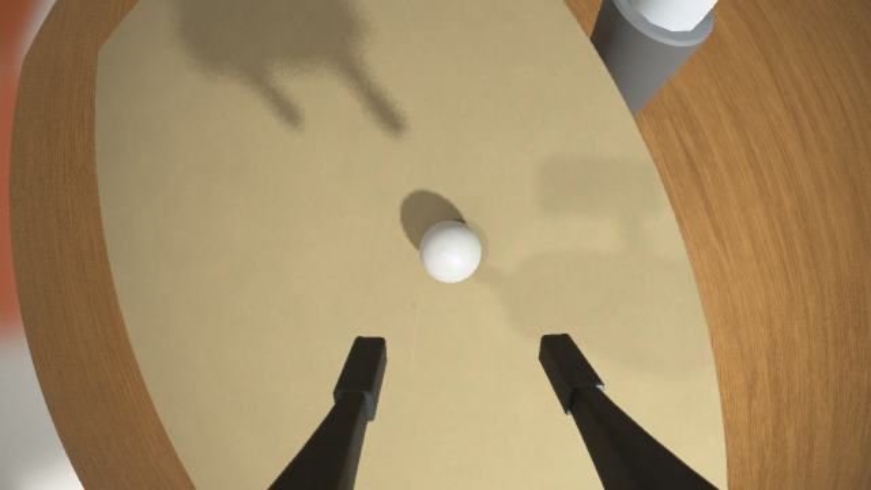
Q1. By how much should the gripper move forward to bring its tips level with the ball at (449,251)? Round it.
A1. 10 centimeters.

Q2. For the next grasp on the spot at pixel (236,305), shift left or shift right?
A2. Left.

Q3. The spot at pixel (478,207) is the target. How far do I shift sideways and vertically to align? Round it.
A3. 2 centimeters right, 3 centimeters up.

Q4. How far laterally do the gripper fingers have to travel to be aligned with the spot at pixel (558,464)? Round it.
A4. 9 centimeters right.

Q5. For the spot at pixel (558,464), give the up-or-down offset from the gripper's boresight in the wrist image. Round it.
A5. 16 centimeters down.

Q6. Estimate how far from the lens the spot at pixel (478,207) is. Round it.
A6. 25 centimeters.

